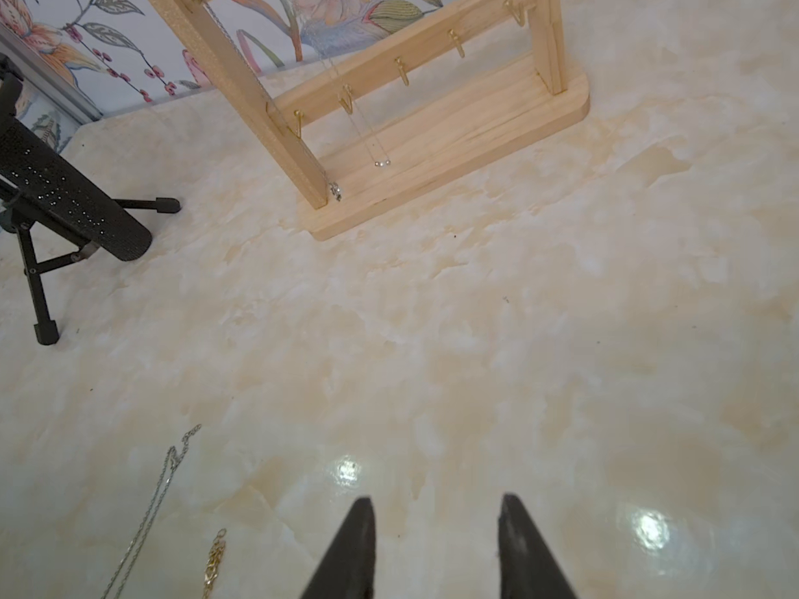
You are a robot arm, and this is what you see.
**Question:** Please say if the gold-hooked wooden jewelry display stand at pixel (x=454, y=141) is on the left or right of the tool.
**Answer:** right

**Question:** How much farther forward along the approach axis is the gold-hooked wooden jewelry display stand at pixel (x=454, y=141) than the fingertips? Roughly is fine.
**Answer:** approximately 11 inches

